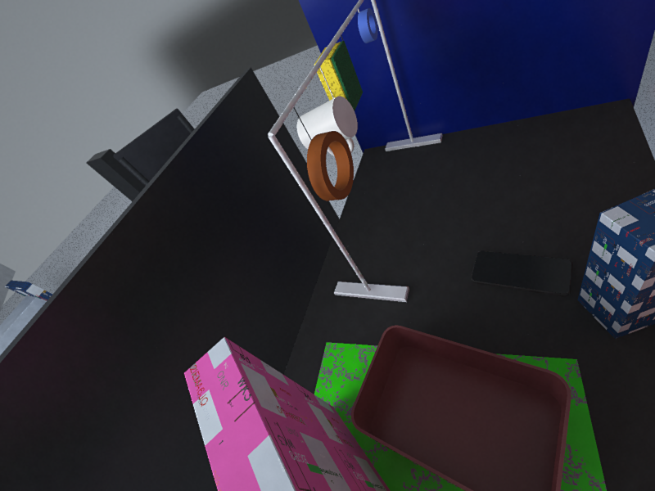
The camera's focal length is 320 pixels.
> Okay, the spot at x=354, y=25 versus the mug at pixel x=329, y=120: which one's closer to the camera? Answer in a sentence.
Between the spot at x=354, y=25 and the mug at pixel x=329, y=120, the one more in the foreground is the mug at pixel x=329, y=120.
> From the camera, how far is the bin at pixel x=465, y=412? Answer in a sentence.
The bin at pixel x=465, y=412 is at a depth of 46.2 cm.
> I'm wondering how far the mug at pixel x=329, y=120 is from the spot at x=589, y=309. Answer in a sentence.
A string stretched from the spot at x=589, y=309 to the mug at pixel x=329, y=120 would measure 49.9 cm.
> Where along the depth axis is the spot at x=322, y=5, counting from the camera? Answer in a sentence.
From the viewpoint of this photo, the spot at x=322, y=5 is 72.2 cm away.
